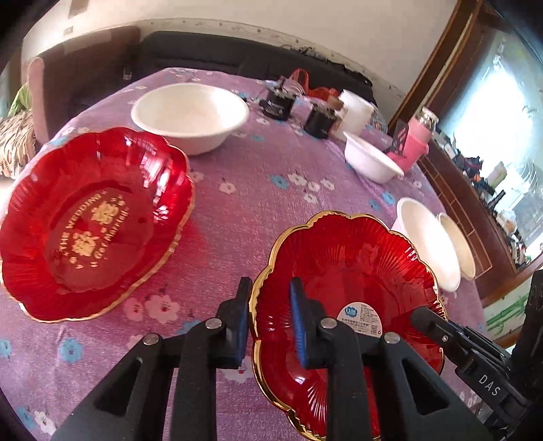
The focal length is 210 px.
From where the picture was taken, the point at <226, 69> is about 1.057 m away.
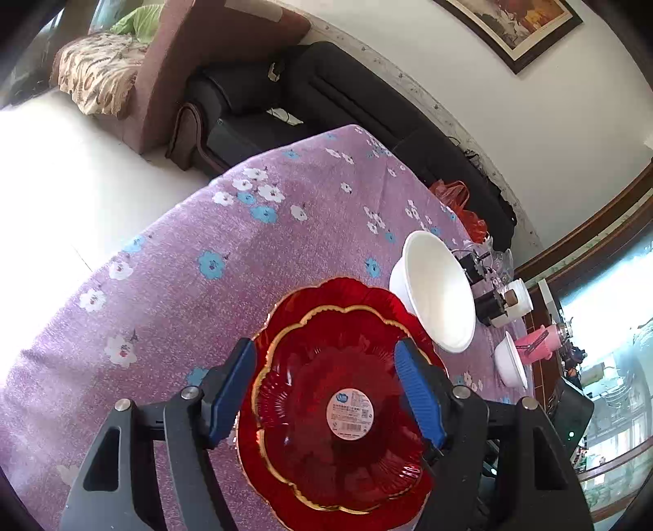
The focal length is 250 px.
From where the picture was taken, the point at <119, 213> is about 0.798 m away.
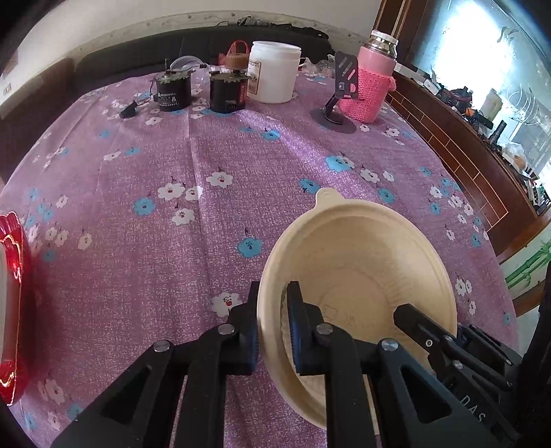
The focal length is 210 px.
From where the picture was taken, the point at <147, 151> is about 0.205 m away.
